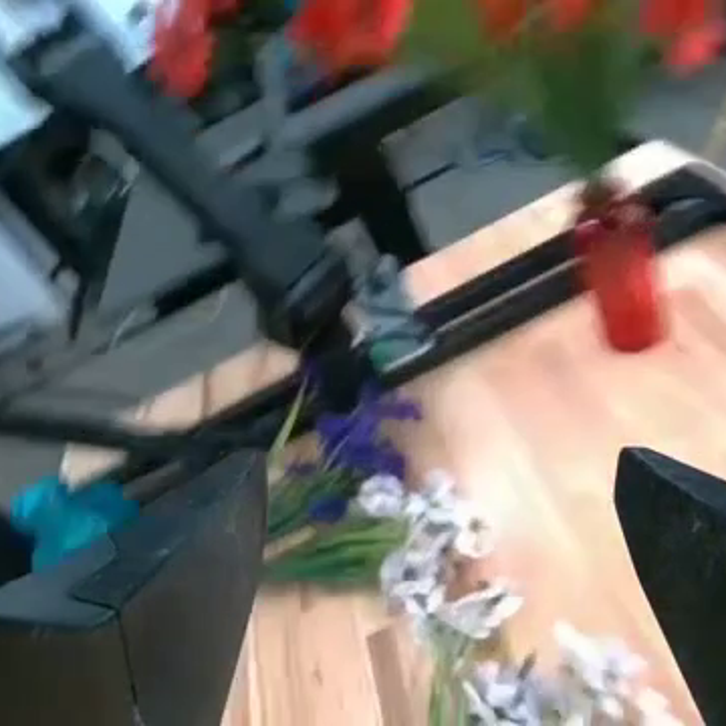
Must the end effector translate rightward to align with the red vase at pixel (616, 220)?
Yes
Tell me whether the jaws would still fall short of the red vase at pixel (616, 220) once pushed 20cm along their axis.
Yes
